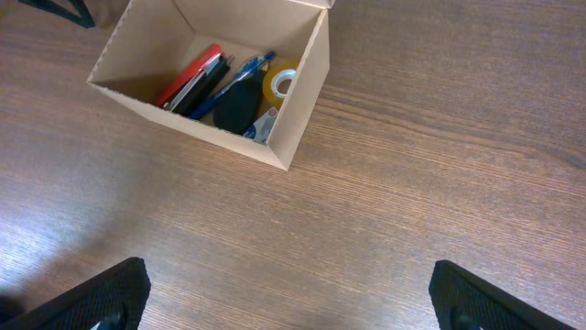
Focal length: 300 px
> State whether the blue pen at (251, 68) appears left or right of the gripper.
For the blue pen at (251, 68), it's left.
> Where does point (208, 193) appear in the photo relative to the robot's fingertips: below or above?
Point (208, 193) appears above the robot's fingertips in the photo.
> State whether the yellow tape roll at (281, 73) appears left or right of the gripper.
For the yellow tape roll at (281, 73), it's left.
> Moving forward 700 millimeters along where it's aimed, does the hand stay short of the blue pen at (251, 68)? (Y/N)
N
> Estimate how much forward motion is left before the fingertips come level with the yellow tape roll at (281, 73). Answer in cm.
Approximately 28.0 centimeters.
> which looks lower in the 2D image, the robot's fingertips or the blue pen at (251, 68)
In the 2D image, the robot's fingertips appear lower than the blue pen at (251, 68).
